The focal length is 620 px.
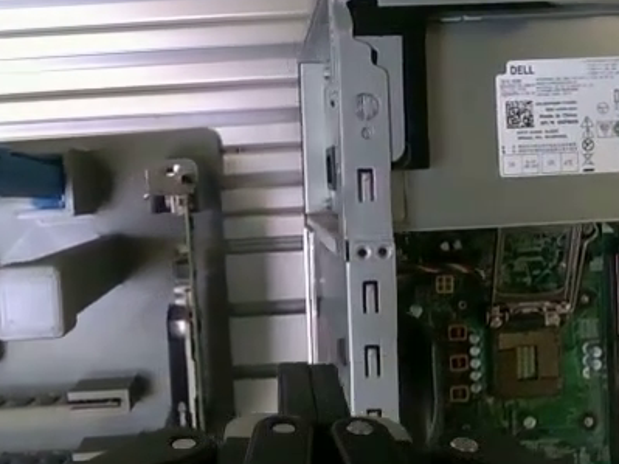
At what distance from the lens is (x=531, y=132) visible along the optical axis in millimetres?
228

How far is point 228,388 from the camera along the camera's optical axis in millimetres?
382

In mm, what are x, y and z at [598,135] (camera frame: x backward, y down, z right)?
(-230, -36, 106)

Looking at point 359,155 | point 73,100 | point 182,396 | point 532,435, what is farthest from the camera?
point 532,435

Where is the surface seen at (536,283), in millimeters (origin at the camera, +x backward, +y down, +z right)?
(-382, 30, 136)

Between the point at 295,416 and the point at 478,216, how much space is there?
13.2cm

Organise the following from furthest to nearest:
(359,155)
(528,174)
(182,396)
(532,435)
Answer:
(532,435), (182,396), (528,174), (359,155)

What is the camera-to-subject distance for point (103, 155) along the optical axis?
14.18 inches

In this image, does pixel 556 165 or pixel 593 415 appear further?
pixel 593 415

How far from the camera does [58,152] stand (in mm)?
360

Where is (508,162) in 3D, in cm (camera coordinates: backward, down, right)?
(-22.8, -2.6, 7.2)

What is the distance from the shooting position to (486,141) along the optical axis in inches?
8.93

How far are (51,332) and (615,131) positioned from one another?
22.5cm

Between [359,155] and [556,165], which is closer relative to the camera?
[359,155]

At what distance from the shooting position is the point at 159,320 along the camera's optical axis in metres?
0.368

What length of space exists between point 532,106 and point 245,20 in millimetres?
202

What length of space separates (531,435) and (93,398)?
10.36 inches

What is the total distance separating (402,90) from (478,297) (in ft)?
0.660

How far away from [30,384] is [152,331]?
0.082 metres

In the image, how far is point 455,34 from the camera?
0.223 m

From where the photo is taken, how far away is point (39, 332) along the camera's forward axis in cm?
23.1

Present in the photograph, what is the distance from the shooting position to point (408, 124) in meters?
0.211

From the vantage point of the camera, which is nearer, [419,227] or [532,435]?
[419,227]
